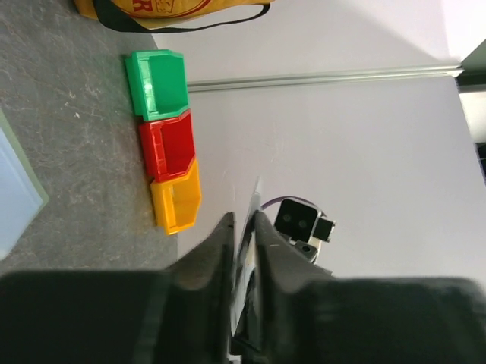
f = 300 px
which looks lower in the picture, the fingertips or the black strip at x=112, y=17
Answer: In the picture, the fingertips appear lower than the black strip at x=112, y=17.
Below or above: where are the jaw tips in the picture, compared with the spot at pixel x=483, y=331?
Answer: In the picture, the jaw tips are above the spot at pixel x=483, y=331.
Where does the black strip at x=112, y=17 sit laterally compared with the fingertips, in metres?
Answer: Roughly 0.166 m left.
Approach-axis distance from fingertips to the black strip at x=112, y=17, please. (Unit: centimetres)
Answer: Roughly 31.5 cm.
